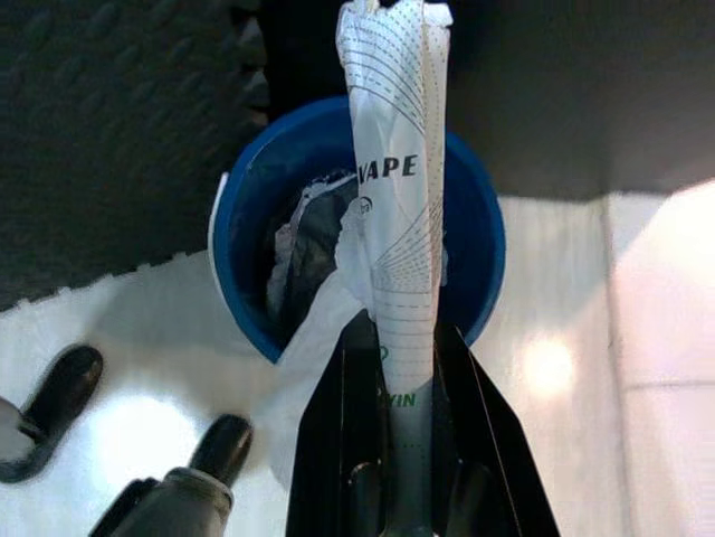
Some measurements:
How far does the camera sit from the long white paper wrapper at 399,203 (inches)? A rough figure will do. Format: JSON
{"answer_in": 3}
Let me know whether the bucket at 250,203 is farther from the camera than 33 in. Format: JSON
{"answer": false}
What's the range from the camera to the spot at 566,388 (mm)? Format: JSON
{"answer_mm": 778}
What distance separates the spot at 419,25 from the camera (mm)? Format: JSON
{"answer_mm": 71}
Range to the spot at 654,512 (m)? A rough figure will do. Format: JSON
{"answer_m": 0.77}
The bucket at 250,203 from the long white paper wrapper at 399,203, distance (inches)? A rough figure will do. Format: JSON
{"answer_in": 18}
